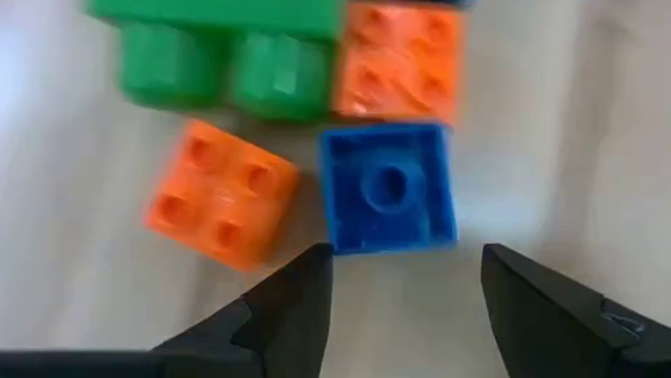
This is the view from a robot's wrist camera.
Q: Is distance camera to the point at (514,372) smaller than 41 millimeters? True or false?
A: False.
Q: Is distance camera to the point at (24,121) smaller than 90 millimeters? True or false?
A: False.
Q: Is distance camera to the point at (451,337) smaller than 99 millimeters? True or false?
A: False.
Q: Is distance camera to the point at (131,161) smaller than 200 millimeters? True or false?
A: True.
Q: Is distance camera to the point at (123,148) smaller than 300 millimeters? True or false?
A: True.
Q: Is distance camera to the point at (25,168) smaller than 300 millimeters? True or false?
A: True.
